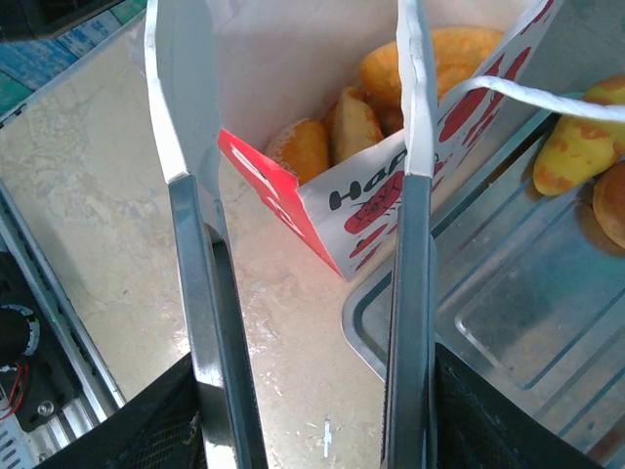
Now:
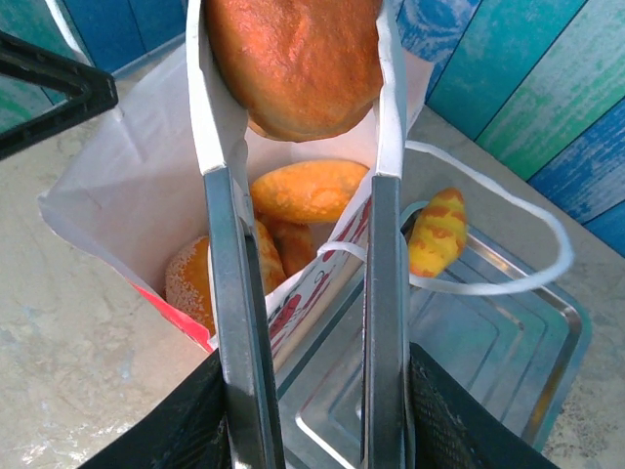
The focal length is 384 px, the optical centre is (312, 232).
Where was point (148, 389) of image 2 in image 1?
[249, 271]
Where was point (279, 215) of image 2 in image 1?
[390, 99]
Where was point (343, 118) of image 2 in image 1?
moved
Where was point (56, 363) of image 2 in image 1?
[172, 239]
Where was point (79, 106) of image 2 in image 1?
moved
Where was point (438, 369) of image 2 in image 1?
on the gripper
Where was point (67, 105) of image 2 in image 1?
moved
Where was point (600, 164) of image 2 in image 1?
out of view
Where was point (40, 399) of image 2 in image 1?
[161, 267]
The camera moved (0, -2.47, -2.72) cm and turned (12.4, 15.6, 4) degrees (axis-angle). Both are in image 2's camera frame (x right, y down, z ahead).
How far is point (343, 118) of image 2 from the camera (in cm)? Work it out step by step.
In image 1: it moved, so can't triangulate
Estimated depth ≈ 12.1 cm
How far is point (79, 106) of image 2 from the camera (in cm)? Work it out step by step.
In image 1: it moved, so can't triangulate
Estimated depth ≈ 18.7 cm
